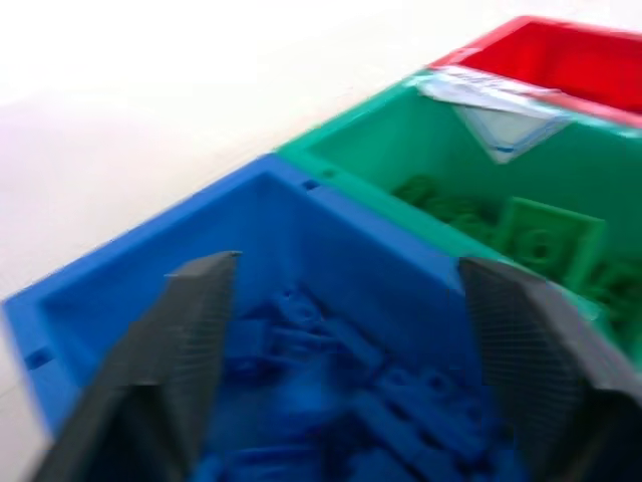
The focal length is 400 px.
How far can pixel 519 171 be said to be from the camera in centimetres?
22.2

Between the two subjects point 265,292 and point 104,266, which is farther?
point 265,292

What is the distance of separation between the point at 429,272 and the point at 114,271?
0.373 feet

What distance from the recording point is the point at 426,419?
0.482 ft

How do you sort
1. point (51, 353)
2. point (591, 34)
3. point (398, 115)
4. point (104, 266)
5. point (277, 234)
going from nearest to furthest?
point (51, 353) → point (104, 266) → point (277, 234) → point (398, 115) → point (591, 34)

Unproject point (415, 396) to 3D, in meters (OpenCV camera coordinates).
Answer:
(0.037, 0.060, 0.153)

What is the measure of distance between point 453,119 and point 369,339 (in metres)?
0.141

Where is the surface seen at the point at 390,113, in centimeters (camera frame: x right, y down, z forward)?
(3.9, -7.2, 22.3)

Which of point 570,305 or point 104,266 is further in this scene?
point 104,266

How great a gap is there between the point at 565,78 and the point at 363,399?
290mm

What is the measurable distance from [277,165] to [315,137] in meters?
0.030

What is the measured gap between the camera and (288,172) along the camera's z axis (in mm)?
175

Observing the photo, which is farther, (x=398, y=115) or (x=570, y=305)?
(x=398, y=115)

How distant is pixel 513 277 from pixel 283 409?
122 mm

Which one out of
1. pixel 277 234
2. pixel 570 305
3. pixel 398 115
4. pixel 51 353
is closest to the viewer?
pixel 570 305

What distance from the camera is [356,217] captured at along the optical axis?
15.1cm

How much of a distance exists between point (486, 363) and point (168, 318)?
0.064m

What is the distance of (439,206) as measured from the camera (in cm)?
25.7

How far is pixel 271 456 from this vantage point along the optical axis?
0.158 m

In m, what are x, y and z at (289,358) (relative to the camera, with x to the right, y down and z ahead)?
(-0.015, 0.054, 0.184)

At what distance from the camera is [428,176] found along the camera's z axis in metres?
0.254

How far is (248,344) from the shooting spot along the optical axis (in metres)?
0.186

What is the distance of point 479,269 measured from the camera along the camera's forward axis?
9.0 centimetres
